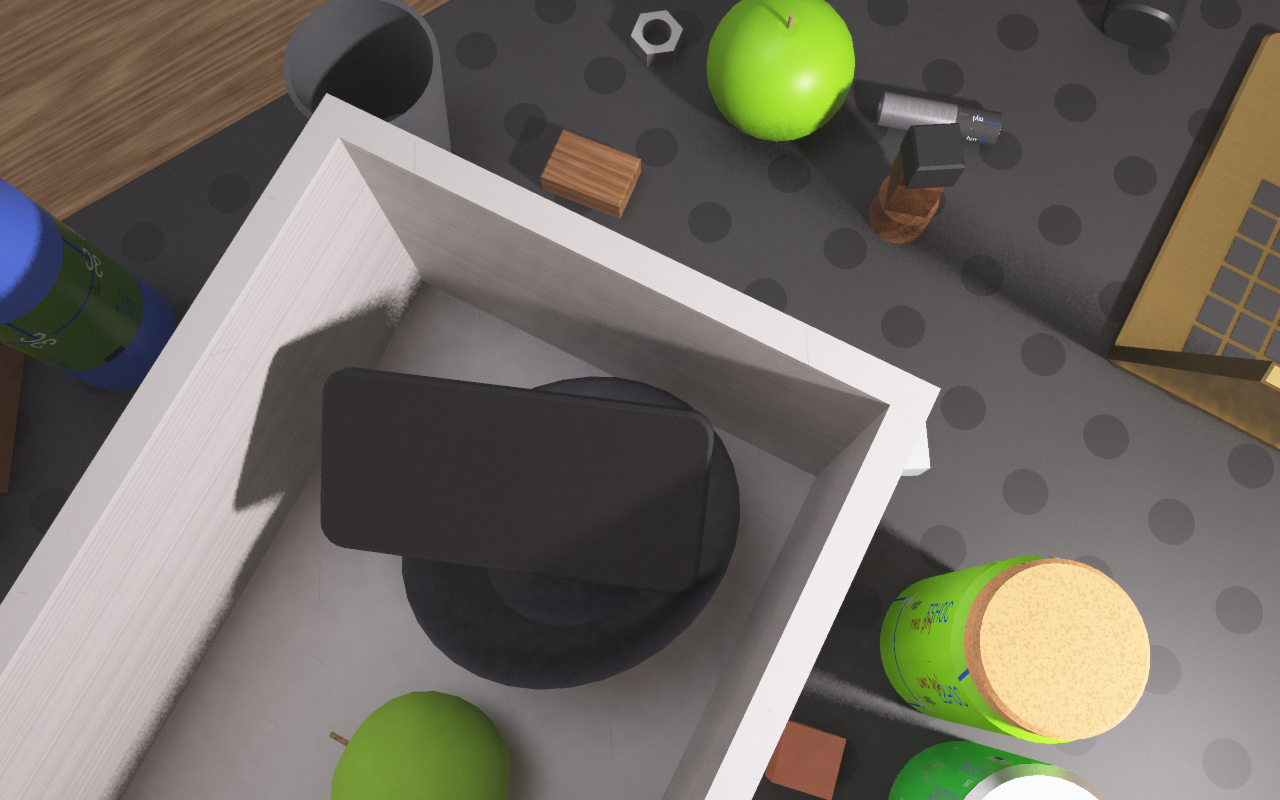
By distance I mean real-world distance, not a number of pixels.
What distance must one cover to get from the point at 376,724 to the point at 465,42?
1.234 ft

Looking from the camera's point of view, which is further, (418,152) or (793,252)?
(793,252)

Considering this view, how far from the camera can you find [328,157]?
0.41 metres

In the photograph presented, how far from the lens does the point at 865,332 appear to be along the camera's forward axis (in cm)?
56.8

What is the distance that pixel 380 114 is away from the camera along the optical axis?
58.7 centimetres

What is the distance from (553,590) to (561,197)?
0.763 ft

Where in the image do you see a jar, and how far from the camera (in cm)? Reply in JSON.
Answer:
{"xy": [1019, 649], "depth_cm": 38.4}

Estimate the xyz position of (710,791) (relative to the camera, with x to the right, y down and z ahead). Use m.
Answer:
(0.024, 0.131, 0.354)

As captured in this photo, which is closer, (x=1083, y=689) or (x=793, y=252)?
(x=1083, y=689)

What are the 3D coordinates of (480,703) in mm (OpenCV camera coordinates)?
(-78, 149, 521)

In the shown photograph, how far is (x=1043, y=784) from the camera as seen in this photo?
0.41m

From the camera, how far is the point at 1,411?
0.54m

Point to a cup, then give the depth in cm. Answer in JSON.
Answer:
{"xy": [370, 65], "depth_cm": 55.1}

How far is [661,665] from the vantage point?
526 mm

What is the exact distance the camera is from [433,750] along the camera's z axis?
445mm

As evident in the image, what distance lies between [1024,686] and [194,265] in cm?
46.3

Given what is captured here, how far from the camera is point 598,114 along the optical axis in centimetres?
59.7

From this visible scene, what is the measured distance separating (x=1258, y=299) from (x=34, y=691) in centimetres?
59.5

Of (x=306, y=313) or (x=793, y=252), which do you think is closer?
(x=306, y=313)
